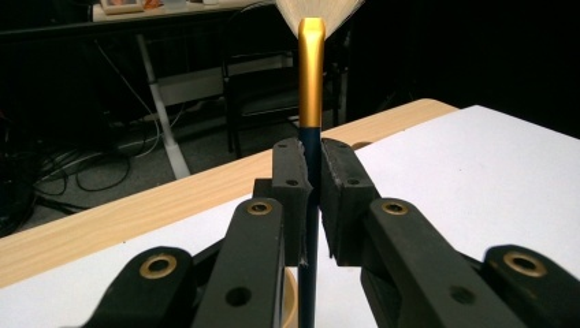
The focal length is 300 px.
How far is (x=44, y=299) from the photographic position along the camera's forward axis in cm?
24.5

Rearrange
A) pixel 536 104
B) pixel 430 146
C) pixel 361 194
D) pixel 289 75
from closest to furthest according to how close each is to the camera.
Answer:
pixel 361 194
pixel 430 146
pixel 536 104
pixel 289 75

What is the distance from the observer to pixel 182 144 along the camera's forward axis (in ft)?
5.260

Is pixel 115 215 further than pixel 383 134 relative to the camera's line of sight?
No

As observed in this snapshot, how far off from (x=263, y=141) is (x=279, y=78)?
1.371ft

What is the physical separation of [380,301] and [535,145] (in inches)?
19.19

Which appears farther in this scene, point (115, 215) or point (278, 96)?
point (278, 96)

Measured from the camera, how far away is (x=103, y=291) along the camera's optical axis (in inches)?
9.81

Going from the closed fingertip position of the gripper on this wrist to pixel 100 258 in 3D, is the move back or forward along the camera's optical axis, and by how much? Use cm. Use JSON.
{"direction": "forward", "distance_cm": 16.4}

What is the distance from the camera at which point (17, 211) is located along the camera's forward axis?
1.127m

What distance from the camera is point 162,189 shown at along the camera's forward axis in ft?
1.242

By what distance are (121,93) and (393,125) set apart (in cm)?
152.2

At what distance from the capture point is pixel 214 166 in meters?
1.445

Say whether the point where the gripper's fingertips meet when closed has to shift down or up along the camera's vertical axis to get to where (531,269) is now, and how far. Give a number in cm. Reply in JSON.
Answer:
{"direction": "down", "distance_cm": 2.0}

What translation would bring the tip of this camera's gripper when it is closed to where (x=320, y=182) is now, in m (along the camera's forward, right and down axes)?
(-0.010, 0.001, 0.004)

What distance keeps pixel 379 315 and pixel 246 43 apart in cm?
98.6

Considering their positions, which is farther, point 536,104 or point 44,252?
point 536,104

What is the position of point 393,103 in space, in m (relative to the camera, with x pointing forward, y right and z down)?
(1.431, 0.497, -0.295)

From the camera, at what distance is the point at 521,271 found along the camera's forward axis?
58 mm

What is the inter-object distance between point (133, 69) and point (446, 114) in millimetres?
1495

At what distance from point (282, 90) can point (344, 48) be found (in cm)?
27.9

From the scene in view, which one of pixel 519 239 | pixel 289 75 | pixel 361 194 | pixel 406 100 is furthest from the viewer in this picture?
pixel 406 100

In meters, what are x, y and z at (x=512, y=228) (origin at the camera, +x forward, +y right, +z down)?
(0.298, 0.225, 0.066)

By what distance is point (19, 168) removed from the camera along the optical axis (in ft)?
4.174

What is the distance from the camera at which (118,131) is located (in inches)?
67.05

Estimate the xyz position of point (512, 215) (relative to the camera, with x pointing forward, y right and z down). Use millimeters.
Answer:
(313, 236, 54)

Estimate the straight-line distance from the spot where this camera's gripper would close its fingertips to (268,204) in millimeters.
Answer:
41
